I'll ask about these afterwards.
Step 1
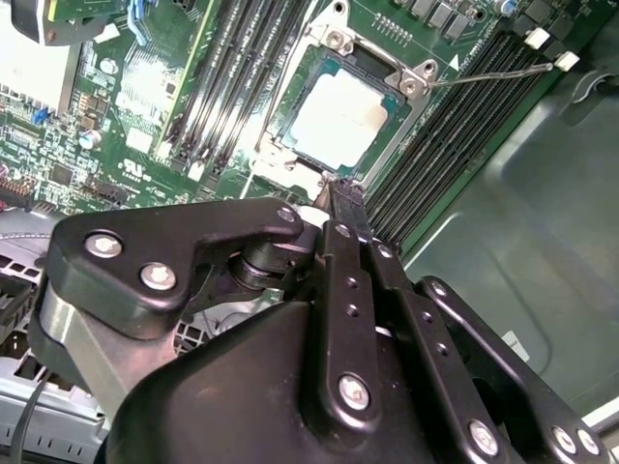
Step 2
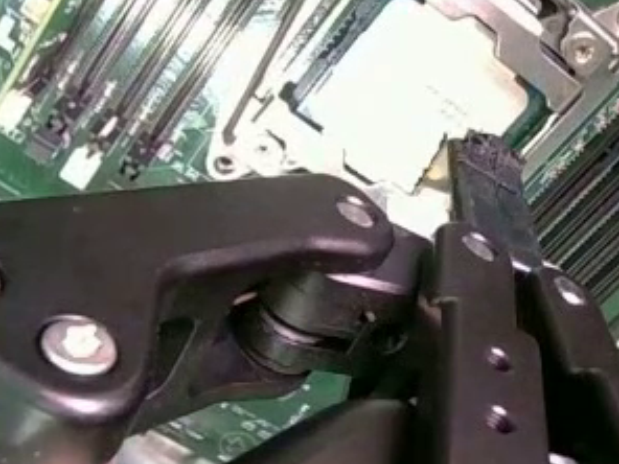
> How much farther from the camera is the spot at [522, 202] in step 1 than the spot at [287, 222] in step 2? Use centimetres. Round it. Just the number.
9
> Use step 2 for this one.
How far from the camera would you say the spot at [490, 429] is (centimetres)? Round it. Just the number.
8
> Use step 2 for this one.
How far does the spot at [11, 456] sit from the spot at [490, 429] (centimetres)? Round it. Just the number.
4
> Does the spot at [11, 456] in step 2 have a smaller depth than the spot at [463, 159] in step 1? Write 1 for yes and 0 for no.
1
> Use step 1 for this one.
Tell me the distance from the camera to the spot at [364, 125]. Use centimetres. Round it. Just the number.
21
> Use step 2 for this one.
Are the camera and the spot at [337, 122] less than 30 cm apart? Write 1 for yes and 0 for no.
1
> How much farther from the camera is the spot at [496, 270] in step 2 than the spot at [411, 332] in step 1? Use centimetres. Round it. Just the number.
3
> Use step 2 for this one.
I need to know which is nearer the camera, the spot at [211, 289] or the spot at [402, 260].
spot at [211, 289]
